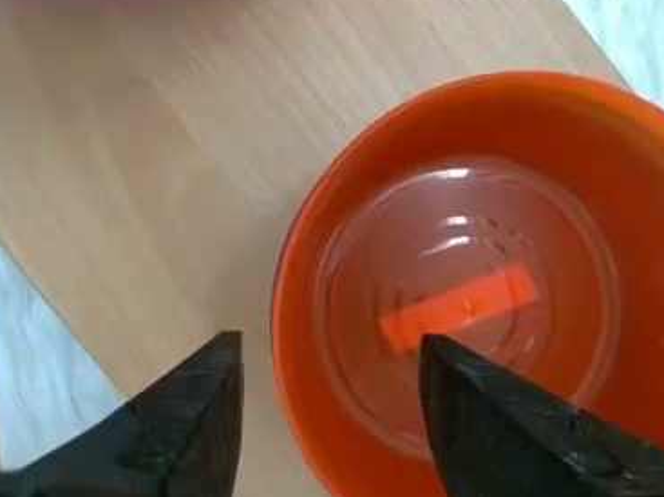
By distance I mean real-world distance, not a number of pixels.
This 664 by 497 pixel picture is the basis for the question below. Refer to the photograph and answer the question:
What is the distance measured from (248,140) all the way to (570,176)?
0.321ft

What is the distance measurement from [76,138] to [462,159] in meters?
0.123

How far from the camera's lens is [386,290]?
178mm

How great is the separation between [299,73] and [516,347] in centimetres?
11.1

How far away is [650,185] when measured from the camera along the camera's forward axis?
15.3 centimetres

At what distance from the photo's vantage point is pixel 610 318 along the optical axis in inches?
7.10

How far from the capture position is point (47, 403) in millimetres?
229

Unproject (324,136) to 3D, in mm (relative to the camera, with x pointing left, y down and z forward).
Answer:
(3, -37, 195)

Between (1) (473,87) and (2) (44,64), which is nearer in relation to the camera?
(1) (473,87)

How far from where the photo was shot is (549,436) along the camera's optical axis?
0.223 feet

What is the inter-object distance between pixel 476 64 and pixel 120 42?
0.390 feet

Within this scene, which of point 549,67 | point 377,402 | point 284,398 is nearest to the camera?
point 284,398

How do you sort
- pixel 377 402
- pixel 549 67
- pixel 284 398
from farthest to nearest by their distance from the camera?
pixel 549 67 → pixel 377 402 → pixel 284 398

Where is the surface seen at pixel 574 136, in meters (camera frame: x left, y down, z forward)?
(-0.061, -0.028, 0.154)

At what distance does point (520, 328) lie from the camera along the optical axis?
18.2cm

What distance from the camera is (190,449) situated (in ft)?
0.220

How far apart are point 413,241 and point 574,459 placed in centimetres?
11.8

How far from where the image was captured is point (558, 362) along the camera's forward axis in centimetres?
18.2

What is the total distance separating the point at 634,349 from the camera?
17.3 cm

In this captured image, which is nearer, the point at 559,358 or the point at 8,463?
the point at 559,358

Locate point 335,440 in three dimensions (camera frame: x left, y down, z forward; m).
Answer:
(-0.001, 0.048, 0.147)

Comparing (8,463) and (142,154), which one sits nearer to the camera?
(142,154)
